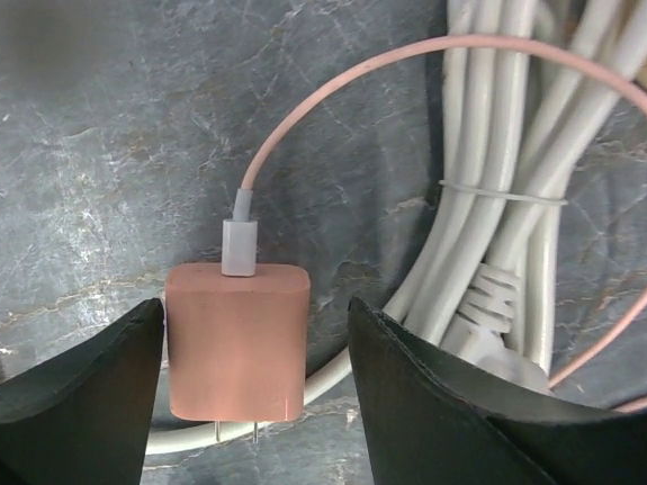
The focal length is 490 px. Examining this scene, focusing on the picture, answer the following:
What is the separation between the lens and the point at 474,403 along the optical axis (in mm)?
75

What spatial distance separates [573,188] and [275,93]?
10.0 centimetres

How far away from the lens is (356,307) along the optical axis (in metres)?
0.138

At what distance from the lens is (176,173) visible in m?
0.148

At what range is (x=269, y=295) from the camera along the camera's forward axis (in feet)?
0.440

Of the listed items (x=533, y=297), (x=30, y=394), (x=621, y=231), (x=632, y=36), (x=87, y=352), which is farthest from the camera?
(x=621, y=231)

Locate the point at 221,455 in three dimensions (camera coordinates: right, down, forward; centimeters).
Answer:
(-3.8, 7.8, 17.4)

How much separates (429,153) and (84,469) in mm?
128

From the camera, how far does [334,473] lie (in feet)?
0.596

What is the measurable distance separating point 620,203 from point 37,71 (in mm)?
188

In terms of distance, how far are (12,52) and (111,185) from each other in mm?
48

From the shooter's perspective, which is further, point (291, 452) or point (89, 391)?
point (291, 452)

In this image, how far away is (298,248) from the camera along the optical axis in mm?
159

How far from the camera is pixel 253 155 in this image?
15.1 centimetres

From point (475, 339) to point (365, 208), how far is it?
0.167 ft

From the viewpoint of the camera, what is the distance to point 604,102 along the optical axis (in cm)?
13.0

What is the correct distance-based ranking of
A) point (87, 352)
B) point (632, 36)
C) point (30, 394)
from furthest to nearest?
point (632, 36)
point (87, 352)
point (30, 394)

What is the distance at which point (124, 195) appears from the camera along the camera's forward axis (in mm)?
147

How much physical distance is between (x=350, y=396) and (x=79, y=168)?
4.73 inches

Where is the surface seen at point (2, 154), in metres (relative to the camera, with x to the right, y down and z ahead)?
(-0.100, -0.028, 0.139)

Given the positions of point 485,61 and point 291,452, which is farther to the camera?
point 291,452

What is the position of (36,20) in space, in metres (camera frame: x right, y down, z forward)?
(-0.084, -0.065, 0.133)

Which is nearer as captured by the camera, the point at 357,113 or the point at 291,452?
the point at 357,113
